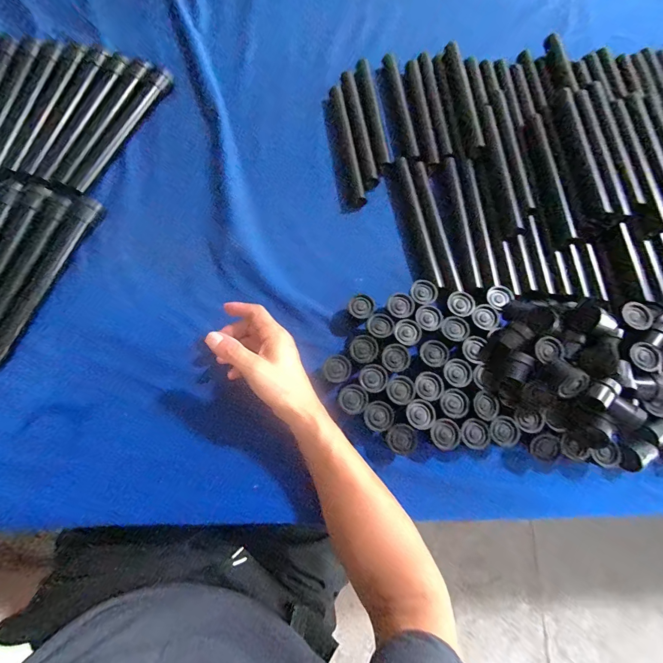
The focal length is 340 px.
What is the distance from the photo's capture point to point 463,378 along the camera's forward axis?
1.381 ft

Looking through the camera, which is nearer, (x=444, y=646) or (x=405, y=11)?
(x=444, y=646)

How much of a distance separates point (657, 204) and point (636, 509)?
40.5 centimetres

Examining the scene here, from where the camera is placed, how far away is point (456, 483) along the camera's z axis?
1.392ft

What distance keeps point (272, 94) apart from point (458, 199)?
35.5 centimetres

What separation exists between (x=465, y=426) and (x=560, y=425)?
0.112m

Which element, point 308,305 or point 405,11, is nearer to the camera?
point 308,305

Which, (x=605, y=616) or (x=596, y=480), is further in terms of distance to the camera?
(x=605, y=616)

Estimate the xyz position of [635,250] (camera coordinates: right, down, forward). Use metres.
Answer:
(0.420, -0.112, 0.466)

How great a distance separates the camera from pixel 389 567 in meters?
0.322

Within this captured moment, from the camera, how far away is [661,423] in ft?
1.357

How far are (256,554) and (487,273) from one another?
0.488 m

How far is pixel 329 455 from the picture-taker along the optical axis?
0.355 m

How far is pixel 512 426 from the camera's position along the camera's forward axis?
409 mm

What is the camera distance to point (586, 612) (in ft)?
3.151

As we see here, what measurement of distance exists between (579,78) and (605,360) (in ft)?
1.491

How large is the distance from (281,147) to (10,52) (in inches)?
18.41

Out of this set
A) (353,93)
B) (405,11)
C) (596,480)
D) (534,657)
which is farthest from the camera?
(534,657)

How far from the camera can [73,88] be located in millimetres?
534

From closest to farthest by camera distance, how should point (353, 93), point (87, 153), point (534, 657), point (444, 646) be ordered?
point (444, 646) < point (87, 153) < point (353, 93) < point (534, 657)

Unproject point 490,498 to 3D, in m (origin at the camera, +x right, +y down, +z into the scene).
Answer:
(0.199, 0.209, 0.421)

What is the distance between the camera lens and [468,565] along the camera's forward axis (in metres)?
1.022

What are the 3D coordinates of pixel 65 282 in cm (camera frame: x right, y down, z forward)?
(-35.9, -6.6, 45.4)
